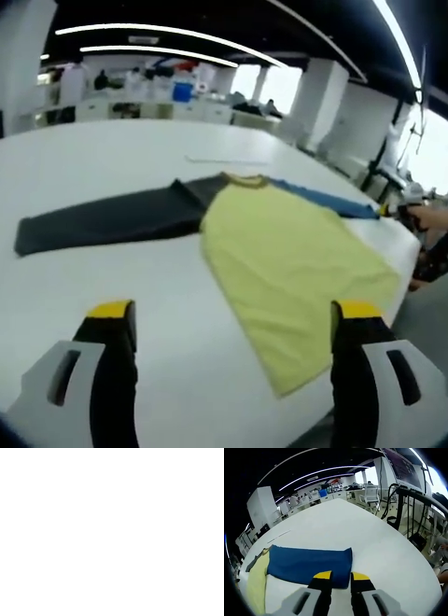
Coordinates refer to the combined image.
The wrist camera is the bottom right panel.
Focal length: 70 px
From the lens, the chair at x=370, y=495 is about 182.0 centimeters away.
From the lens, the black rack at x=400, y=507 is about 33.9 centimeters away.
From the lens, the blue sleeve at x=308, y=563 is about 17.7 centimeters away.
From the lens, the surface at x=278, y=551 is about 25.8 centimeters away.
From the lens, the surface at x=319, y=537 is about 26.8 centimeters away.
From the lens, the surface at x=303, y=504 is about 186.3 centimeters away.
